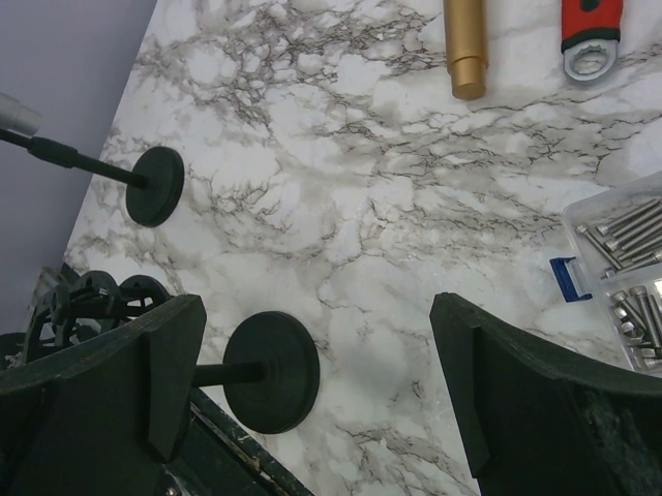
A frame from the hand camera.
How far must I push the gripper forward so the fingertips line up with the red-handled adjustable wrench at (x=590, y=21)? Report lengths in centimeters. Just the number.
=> 20.8
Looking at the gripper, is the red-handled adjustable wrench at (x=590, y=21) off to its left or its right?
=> right
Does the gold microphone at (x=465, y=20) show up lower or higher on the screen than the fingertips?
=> higher
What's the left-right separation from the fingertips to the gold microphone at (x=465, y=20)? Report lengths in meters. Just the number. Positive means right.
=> +0.108
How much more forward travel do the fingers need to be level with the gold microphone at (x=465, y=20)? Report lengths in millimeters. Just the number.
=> 248
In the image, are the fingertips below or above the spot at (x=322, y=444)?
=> above
